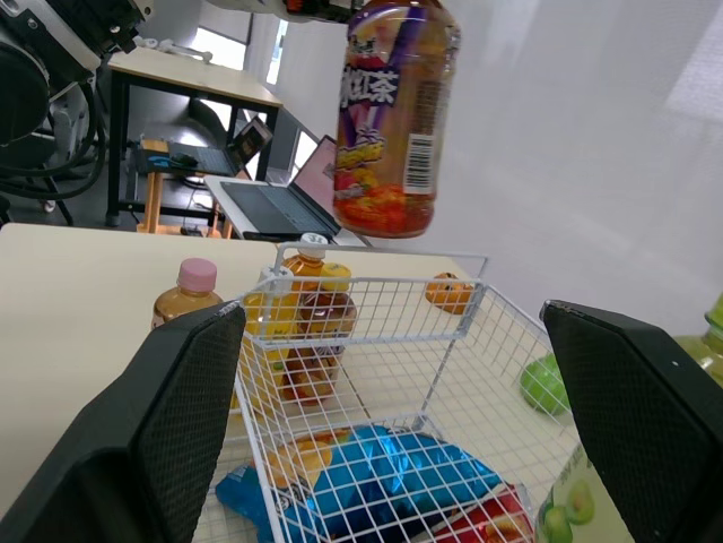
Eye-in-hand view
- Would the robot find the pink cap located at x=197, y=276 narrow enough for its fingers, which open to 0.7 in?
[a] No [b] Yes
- a
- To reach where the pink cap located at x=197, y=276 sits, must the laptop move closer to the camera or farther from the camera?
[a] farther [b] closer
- b
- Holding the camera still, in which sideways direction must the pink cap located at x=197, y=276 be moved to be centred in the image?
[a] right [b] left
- a
